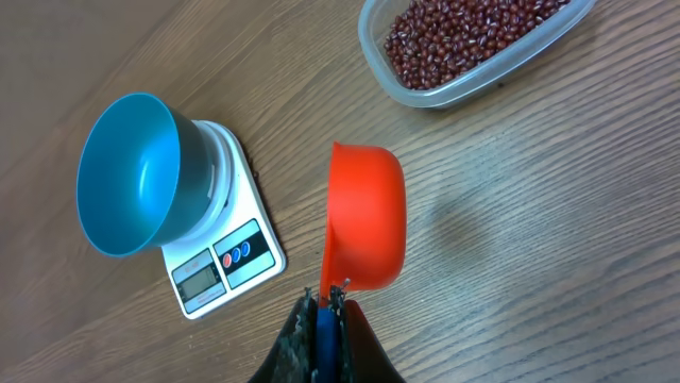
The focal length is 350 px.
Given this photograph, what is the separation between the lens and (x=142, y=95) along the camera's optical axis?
0.344 metres

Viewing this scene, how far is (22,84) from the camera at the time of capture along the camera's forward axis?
53.8 cm

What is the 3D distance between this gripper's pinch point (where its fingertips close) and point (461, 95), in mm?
205

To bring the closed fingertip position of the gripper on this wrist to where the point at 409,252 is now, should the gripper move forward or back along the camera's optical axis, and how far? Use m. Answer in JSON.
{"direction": "forward", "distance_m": 0.217}

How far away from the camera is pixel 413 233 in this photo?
0.312 metres

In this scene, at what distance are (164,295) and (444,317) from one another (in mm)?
349

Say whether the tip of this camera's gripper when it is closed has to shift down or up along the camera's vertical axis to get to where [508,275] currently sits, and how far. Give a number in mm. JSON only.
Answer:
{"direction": "down", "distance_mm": 33}

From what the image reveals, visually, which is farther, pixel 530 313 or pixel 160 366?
pixel 160 366

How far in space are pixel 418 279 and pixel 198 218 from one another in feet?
0.752

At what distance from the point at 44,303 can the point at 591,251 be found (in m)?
0.754

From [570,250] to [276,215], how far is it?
0.272m

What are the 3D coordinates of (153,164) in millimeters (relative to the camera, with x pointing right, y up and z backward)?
(-223, 31, -417)

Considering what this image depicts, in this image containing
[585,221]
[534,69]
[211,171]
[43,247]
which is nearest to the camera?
[585,221]

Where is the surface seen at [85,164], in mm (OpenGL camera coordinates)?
(-281, 29, -382)

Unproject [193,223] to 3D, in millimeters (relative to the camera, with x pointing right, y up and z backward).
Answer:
(-149, -35, -358)

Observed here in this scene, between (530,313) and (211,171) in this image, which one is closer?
(530,313)

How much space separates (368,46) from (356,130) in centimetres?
9.3

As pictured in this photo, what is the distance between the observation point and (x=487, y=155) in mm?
293

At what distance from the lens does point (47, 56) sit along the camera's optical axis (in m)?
0.514

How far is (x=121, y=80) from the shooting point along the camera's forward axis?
55.2 cm

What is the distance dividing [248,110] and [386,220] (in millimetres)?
347

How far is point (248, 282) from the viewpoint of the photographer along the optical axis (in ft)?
1.206

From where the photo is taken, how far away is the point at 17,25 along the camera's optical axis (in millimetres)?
462

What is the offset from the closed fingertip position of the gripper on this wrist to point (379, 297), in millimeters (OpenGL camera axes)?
(40, -64, -223)

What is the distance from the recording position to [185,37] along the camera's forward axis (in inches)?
19.47

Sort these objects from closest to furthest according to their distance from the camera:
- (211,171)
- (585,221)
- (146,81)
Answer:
(585,221)
(211,171)
(146,81)

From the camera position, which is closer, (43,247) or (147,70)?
(147,70)
